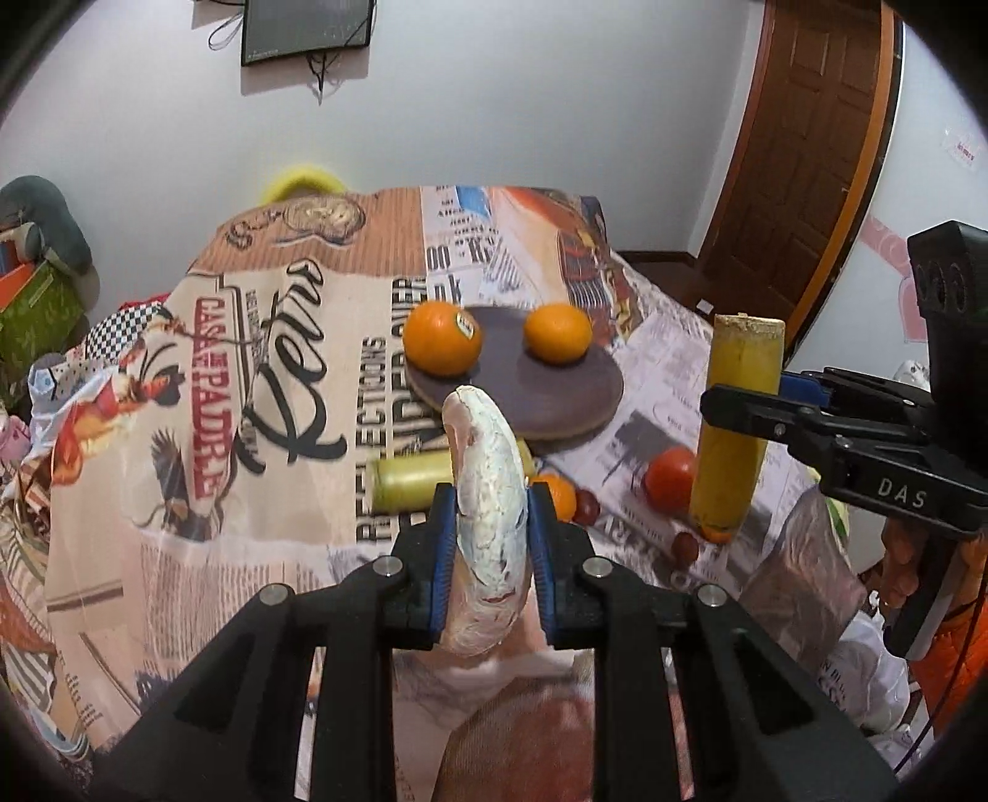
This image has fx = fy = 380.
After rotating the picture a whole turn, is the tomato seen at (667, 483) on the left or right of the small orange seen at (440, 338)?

right

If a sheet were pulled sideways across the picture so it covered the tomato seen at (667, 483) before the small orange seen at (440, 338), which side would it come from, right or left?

right

